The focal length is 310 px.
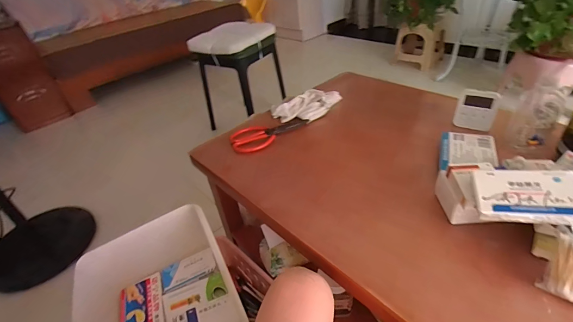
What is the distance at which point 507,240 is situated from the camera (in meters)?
0.440

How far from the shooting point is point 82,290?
0.582m

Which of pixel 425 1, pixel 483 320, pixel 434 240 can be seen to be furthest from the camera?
pixel 425 1

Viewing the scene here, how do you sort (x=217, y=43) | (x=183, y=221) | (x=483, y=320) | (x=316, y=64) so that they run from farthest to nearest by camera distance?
1. (x=316, y=64)
2. (x=217, y=43)
3. (x=183, y=221)
4. (x=483, y=320)

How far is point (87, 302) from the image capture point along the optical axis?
58.4cm

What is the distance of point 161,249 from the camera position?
70.9cm

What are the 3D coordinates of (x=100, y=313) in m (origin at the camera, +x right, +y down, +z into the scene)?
(-0.367, 0.300, 0.605)

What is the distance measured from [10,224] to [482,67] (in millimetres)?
2575

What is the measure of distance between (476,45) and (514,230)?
1.876 m

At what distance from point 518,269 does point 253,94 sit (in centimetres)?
118.3

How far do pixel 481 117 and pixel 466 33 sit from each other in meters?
1.581

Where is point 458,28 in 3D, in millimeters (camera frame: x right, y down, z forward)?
(1098, -845, 1960)

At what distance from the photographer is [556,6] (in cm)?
119.7

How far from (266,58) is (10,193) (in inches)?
56.15

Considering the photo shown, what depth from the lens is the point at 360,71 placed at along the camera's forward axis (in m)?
2.005

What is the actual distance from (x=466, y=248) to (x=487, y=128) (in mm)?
342

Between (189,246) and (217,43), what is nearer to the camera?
(189,246)

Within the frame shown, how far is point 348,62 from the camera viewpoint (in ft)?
7.053

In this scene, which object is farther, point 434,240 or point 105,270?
point 105,270

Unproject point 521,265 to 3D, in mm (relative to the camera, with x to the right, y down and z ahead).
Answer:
(313, 139, 410)

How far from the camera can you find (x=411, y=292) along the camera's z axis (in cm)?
40.2

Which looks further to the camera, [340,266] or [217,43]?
[217,43]

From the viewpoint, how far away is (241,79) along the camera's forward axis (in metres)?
1.444
